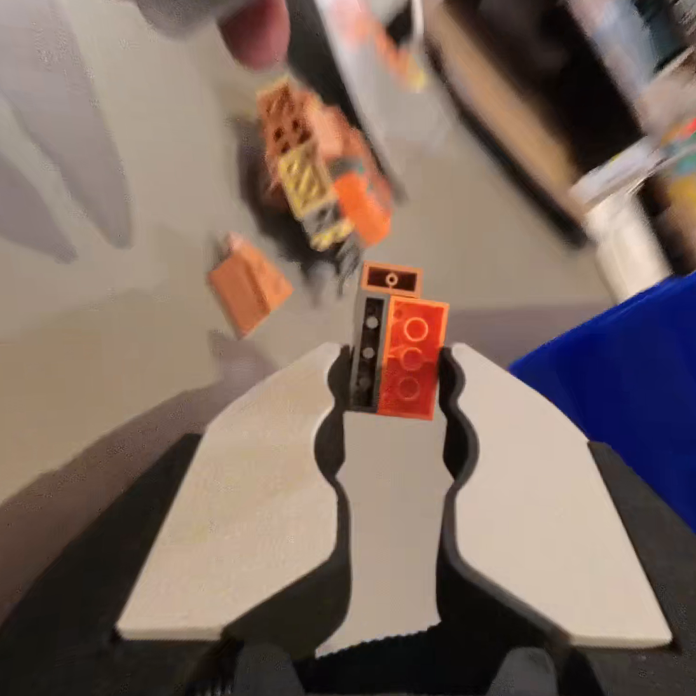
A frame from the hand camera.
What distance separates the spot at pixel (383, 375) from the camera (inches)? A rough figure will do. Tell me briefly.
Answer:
It's 5 inches away.
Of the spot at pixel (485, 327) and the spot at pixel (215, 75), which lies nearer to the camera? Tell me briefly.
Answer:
Going with the spot at pixel (215, 75).
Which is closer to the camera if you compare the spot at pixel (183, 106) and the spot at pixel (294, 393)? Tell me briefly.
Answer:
the spot at pixel (294, 393)
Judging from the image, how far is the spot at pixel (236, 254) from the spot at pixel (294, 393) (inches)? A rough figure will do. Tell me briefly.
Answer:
Around 4 inches.
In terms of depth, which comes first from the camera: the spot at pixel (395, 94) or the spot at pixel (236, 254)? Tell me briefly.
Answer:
The spot at pixel (236, 254) is closest.
